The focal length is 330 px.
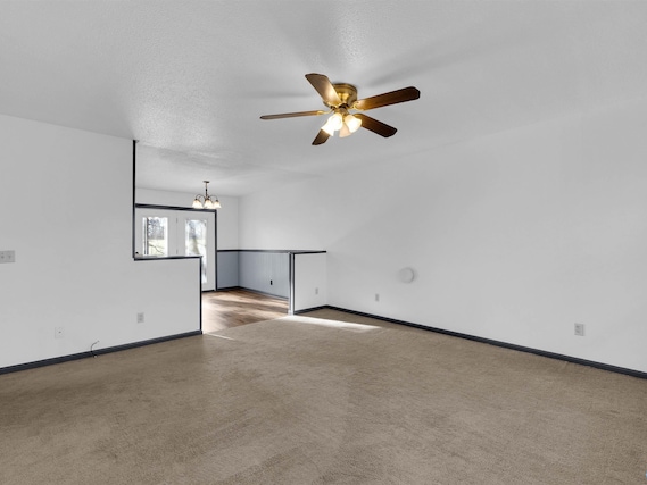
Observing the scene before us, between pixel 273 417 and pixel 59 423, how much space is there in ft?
4.68

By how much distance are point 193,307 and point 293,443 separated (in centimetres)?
286

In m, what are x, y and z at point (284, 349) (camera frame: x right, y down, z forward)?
(-0.43, 1.21, 3.76)

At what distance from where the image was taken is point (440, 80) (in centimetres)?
251

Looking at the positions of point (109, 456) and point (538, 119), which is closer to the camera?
point (109, 456)

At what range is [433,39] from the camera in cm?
199

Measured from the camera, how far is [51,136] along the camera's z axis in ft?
11.1

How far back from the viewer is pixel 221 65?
7.52 ft

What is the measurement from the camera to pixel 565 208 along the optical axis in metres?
3.32

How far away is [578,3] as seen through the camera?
1721mm

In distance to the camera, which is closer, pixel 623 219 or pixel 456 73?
pixel 456 73

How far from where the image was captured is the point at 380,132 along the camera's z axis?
109 inches

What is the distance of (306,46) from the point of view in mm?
2055

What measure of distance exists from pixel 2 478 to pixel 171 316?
249cm

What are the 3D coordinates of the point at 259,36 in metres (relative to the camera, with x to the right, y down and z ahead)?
(-0.37, -1.21, 1.96)

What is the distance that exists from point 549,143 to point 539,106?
0.57 meters

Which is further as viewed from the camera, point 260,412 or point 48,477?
point 260,412

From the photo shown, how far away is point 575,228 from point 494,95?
159 cm

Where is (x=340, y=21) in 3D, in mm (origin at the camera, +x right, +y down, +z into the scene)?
(95, -1220, 1828)

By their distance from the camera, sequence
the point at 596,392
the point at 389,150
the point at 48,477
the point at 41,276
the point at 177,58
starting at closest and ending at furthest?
1. the point at 48,477
2. the point at 177,58
3. the point at 596,392
4. the point at 41,276
5. the point at 389,150

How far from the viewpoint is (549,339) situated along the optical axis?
3431 mm

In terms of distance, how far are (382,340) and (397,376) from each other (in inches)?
42.9

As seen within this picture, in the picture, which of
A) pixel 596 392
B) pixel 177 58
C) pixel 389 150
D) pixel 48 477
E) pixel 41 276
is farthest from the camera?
pixel 389 150
